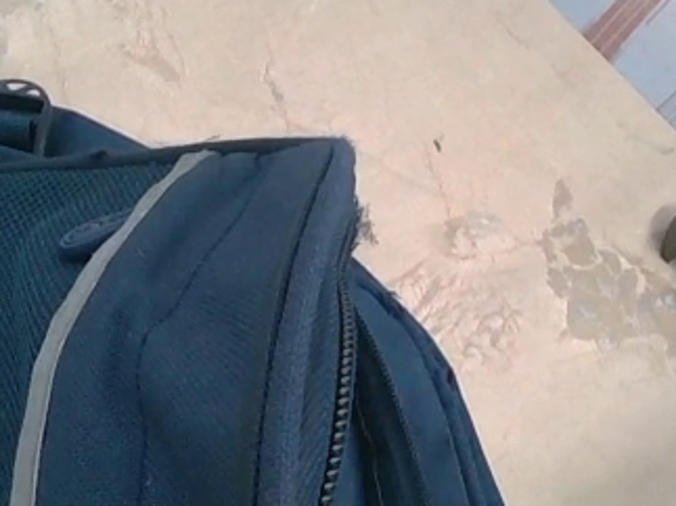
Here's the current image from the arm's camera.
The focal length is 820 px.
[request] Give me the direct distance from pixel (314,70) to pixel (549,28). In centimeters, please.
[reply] 22.9 centimeters
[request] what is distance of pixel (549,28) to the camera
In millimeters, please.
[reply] 631 millimeters
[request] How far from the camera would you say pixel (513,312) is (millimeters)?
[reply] 445 millimeters
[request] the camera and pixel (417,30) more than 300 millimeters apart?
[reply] yes
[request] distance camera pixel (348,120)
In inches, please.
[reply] 18.6 inches
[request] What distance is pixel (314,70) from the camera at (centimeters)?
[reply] 48.4 centimeters
